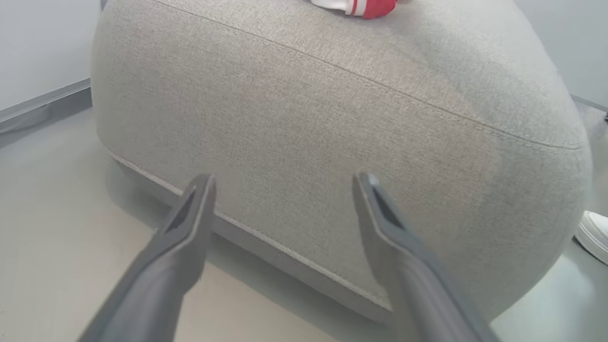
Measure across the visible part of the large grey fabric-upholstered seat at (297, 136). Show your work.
True span ≈ 53.2 cm
Edge pixels: (96, 121), (591, 158)
Span in pixels = √((591 − 96)² + (158 − 121)²) = 496 px
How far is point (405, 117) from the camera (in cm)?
28.2
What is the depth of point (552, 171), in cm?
26.3
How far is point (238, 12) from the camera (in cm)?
33.9
